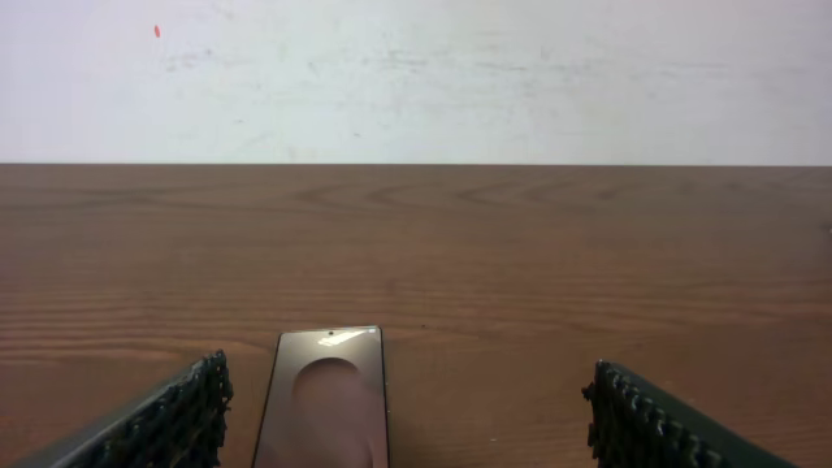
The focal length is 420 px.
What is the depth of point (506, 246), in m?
0.458
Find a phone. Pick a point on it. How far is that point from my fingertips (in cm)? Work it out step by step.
Where the fingertips would meet: pixel (415, 384), depth ≈ 9.5 cm
Phone: pixel (325, 414), depth ≈ 27.2 cm
Forward = object depth − fingertip depth = 27.2 − 9.5 = 17.7 cm
Right of the fingertips ≈ -6.0 cm
Down from the fingertips ≈ 8.2 cm
Straight-line distance = √(forward² + right² + down²) = √(17.7² + (-6.0)² + 8.2²) = 20.4 cm
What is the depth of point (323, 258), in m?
0.416
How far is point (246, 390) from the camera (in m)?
0.284
